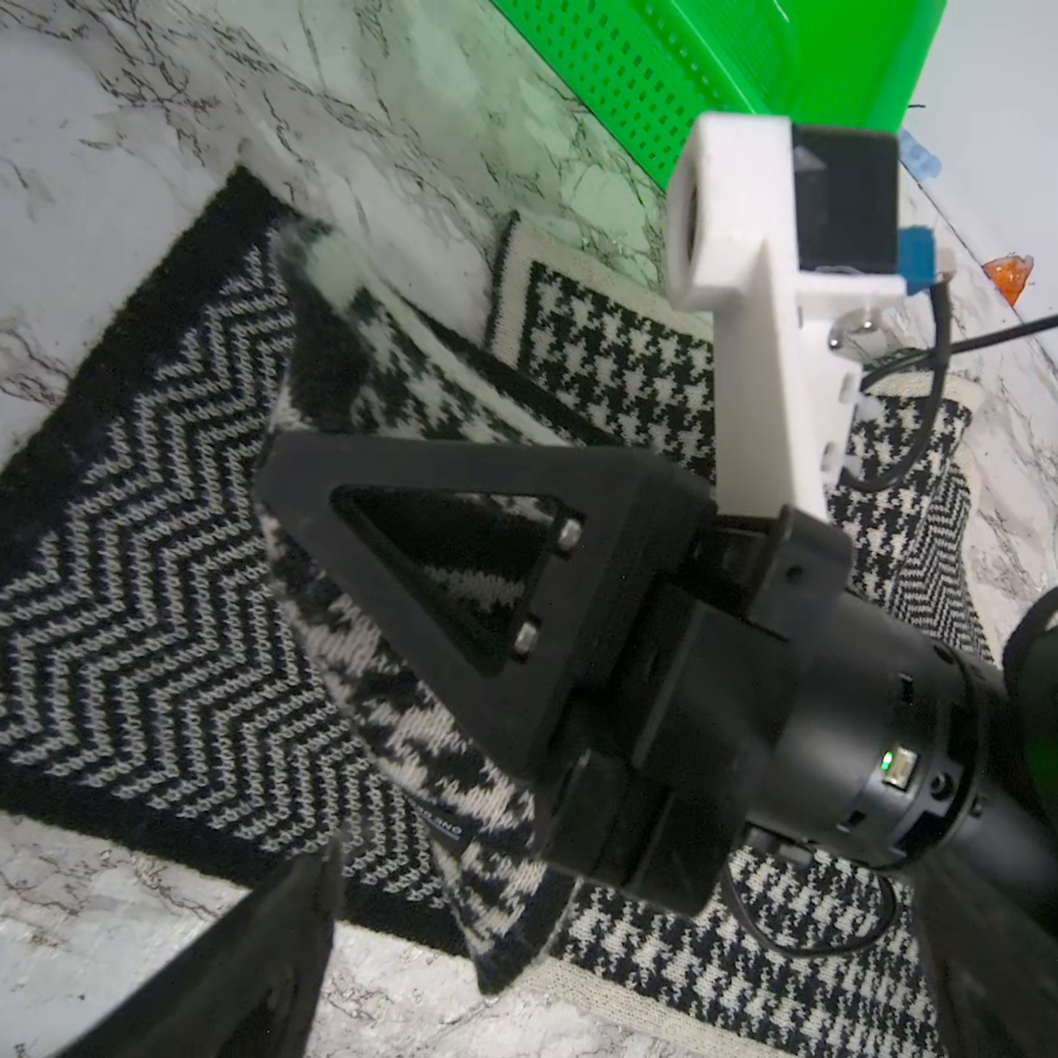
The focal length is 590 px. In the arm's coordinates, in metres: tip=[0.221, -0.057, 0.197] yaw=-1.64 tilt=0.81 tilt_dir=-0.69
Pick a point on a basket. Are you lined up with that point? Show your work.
Basket: at (653, 60)
Going straight down, the gripper lands at: (591, 861)
Error right in the picture ≈ 0.093 m
Error up in the picture ≈ 0.294 m
Picture right, in the arm's axes = (cos(yaw), sin(yaw)) = (cos(-1.64), sin(-1.64)) = (-0.069, -0.998)
Picture up, in the arm's axes = (-sin(yaw), cos(yaw)) = (0.998, -0.069)
Move = error right · picture right + error up · picture up = 0.093 · (-0.069, -0.998) + 0.294 · (0.998, -0.069) = (0.287, -0.113) m
Goal = tip + move = (0.221, -0.057) + (0.287, -0.113) = (0.508, -0.170) m
Distance to move = √(0.287² + (-0.113)²) = 0.308 m
Lined up (within 0.02 m)? 0.308 ≥ 0.02, so no
